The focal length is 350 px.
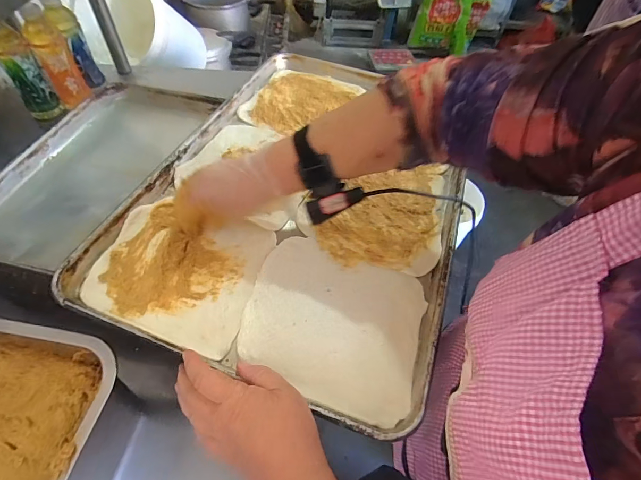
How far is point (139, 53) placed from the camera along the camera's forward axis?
128.2cm

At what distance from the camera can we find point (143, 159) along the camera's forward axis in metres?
0.604

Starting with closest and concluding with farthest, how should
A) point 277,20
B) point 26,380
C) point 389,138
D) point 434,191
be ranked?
point 389,138 → point 26,380 → point 434,191 → point 277,20

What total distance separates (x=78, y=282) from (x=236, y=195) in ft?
0.667

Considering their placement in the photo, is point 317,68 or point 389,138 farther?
point 317,68

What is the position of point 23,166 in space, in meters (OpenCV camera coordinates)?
(-0.444, -0.109, 0.518)

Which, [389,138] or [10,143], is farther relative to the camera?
[10,143]

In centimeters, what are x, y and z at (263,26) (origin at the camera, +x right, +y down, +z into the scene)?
(-36.8, -138.0, 223.8)

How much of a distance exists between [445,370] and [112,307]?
0.363m

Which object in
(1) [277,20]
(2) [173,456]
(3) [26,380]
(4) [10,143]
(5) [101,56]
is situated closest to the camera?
(3) [26,380]

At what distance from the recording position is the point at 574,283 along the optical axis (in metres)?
0.212

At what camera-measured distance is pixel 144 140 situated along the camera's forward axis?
0.622 meters

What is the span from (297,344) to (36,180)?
1.582 ft

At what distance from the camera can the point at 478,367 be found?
0.857 feet

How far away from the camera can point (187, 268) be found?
405 mm

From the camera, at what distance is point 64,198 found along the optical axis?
51.7cm

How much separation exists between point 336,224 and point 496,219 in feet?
1.104

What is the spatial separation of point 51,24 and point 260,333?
861mm

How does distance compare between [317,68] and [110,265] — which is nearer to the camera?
[110,265]

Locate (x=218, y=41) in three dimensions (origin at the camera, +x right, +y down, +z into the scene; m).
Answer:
(-0.459, -0.893, 1.557)

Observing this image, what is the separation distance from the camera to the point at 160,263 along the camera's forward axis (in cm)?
40.2

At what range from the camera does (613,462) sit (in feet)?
0.565

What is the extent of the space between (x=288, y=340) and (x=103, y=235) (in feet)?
0.830
